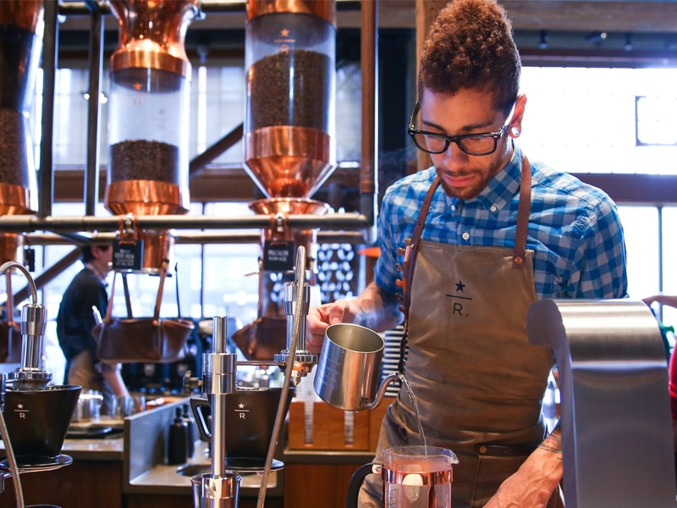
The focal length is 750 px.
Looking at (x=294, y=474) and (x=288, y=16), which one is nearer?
(x=288, y=16)

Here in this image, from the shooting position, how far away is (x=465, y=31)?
128 cm

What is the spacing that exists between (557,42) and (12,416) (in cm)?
726

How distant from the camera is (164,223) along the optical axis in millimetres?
1954

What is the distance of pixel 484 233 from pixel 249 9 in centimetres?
100

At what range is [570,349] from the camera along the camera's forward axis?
67cm

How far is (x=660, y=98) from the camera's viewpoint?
6.86 metres

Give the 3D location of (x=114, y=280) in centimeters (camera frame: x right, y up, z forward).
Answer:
(-65, -8, 218)

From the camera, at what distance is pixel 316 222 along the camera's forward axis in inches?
74.1

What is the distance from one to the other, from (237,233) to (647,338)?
181 centimetres

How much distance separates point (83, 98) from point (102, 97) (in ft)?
2.58

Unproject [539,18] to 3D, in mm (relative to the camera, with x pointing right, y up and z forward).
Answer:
(1711, 2006, 6344)

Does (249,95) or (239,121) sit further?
(239,121)

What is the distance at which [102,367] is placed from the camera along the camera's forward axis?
3.96m

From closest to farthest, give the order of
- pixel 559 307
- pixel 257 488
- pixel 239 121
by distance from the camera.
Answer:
pixel 559 307 → pixel 257 488 → pixel 239 121

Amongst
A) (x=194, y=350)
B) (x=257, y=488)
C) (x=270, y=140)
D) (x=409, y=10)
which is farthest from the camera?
(x=409, y=10)

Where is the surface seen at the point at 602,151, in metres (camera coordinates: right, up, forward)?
(2.48, 0.97, 7.00)

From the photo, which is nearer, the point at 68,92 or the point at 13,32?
the point at 13,32

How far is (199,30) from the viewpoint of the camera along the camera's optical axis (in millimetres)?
7883

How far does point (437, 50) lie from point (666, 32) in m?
7.15

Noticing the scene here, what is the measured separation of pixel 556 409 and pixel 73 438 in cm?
193

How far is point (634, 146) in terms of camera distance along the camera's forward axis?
6961mm

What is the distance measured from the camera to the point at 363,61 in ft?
6.50
